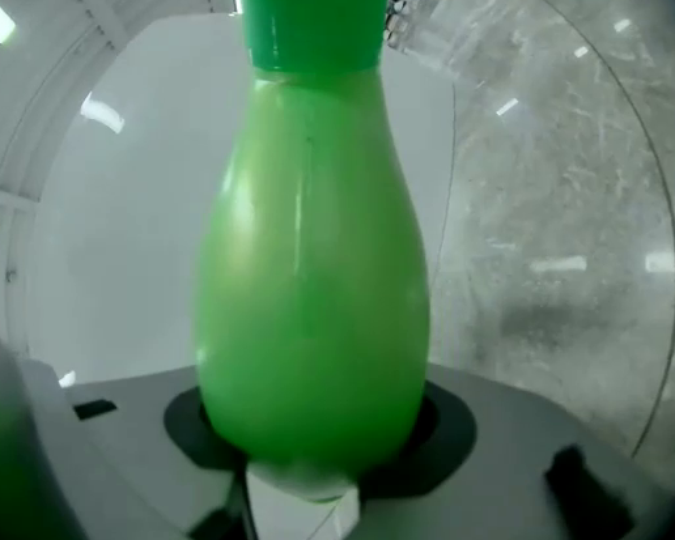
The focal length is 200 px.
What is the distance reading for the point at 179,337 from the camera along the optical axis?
1.509ft

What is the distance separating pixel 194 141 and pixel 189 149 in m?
0.022

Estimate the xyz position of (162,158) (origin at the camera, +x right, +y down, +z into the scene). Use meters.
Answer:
(-0.416, -0.262, 0.325)

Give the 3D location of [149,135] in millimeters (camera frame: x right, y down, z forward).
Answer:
(-430, -307, 278)

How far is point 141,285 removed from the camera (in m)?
0.394

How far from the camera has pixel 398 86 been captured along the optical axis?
0.680ft

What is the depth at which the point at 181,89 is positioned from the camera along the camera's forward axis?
278 millimetres

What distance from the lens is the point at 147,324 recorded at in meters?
0.424

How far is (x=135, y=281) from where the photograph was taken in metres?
0.389

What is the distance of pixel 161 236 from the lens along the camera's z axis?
376 millimetres

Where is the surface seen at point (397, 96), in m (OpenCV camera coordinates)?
(0.089, -0.239, 0.213)

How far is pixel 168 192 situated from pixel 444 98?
0.589m

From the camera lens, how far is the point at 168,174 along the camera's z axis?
13.39 inches

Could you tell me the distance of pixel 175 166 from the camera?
1.115 feet
